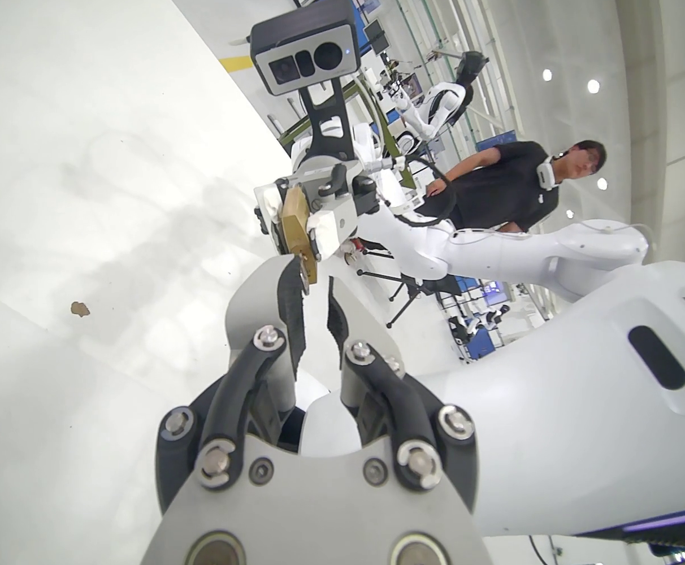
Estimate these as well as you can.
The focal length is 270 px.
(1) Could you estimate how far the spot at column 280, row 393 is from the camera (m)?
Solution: It's roughly 0.082 m from the lens.
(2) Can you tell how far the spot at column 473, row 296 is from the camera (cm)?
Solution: It's roughly 553.9 cm from the lens.
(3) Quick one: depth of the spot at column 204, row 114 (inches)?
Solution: 16.8 in, roughly.
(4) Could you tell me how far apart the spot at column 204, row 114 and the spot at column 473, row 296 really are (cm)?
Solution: Straight line: 588.7 cm.
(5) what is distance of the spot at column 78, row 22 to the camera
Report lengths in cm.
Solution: Roughly 26.4 cm from the viewpoint.
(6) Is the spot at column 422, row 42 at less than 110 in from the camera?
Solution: nope
